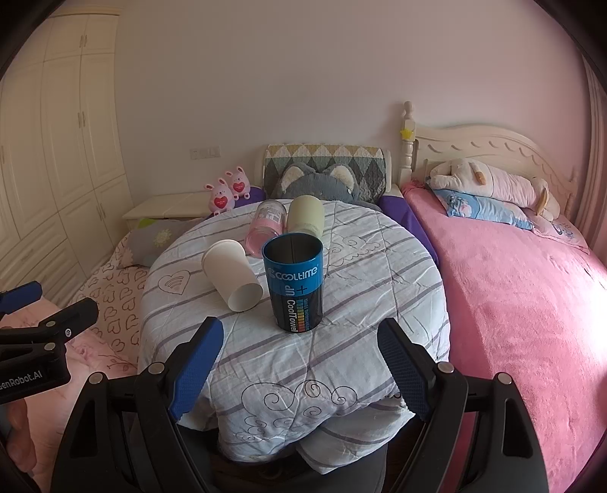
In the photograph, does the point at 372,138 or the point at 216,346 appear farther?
the point at 372,138

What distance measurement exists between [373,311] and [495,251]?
0.763 meters

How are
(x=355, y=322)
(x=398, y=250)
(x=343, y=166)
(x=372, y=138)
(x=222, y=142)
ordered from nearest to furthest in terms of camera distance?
(x=355, y=322) < (x=398, y=250) < (x=343, y=166) < (x=372, y=138) < (x=222, y=142)

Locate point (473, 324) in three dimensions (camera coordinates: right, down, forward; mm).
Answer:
(443, 163, 456)

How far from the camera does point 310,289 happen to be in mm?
249

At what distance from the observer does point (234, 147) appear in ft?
4.566

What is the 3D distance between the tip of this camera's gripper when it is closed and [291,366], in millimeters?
143

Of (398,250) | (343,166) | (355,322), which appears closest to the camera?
(355,322)

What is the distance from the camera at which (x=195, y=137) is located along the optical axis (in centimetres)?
138.5

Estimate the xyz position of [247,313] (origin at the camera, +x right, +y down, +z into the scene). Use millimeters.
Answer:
(-72, 75, 316)

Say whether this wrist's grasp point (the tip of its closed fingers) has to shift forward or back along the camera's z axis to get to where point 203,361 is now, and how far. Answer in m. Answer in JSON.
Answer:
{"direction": "back", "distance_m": 0.040}

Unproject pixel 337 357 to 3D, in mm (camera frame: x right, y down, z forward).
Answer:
(44, 112, 249)

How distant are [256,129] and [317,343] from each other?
1415 millimetres

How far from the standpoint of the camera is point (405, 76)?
91.8cm

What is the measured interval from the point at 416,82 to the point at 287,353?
1.479 meters

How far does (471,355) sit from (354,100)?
4.362 ft

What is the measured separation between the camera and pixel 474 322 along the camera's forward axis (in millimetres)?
455

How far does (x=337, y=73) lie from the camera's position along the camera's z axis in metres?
1.006

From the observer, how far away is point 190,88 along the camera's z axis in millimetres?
1164

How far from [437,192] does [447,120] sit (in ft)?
1.659

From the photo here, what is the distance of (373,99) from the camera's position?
1.056 metres

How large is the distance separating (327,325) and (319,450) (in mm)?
205

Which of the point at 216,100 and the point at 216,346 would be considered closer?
the point at 216,346

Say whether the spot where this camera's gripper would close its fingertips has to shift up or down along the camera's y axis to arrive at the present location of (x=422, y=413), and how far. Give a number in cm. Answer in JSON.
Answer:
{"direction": "down", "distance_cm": 1.7}

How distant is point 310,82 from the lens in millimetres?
1069

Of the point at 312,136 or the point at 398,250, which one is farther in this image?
the point at 312,136

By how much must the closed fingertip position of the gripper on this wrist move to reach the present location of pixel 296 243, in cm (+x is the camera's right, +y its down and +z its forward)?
(-0.4, -5.5, 14.0)
